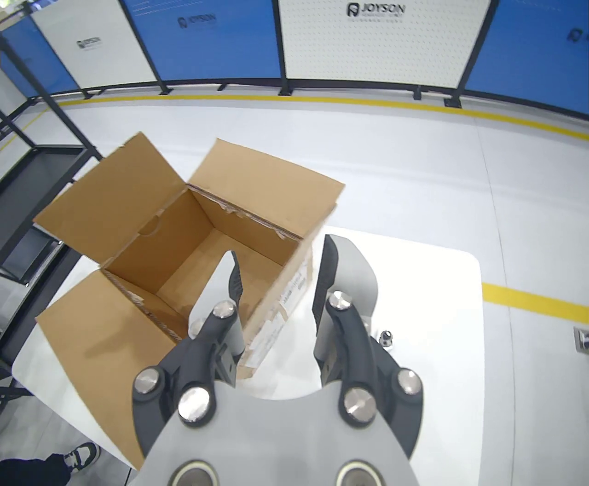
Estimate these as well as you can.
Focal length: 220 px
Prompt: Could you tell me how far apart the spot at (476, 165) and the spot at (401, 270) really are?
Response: about 1.529 m

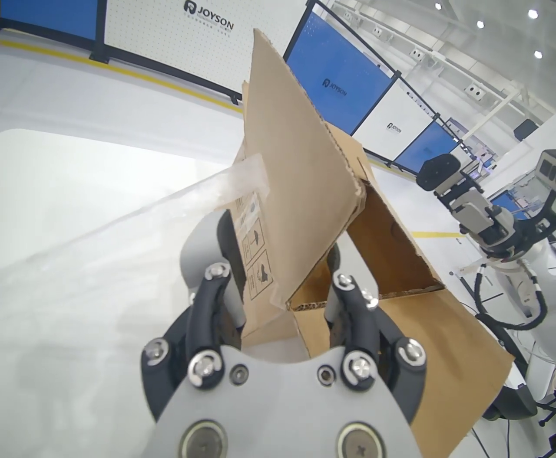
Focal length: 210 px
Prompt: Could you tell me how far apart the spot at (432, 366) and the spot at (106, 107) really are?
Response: about 1.922 m

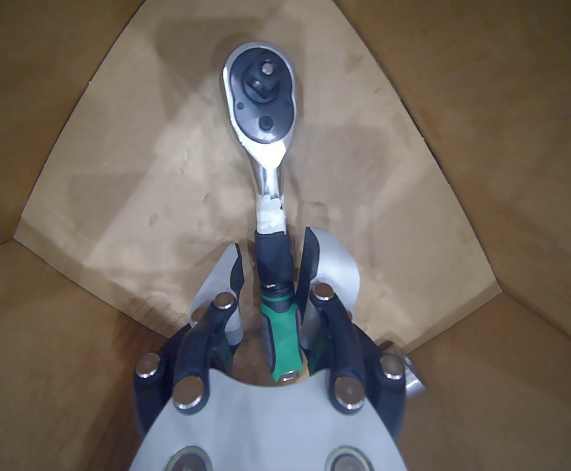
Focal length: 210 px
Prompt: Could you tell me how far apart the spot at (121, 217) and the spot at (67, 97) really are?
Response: about 0.066 m

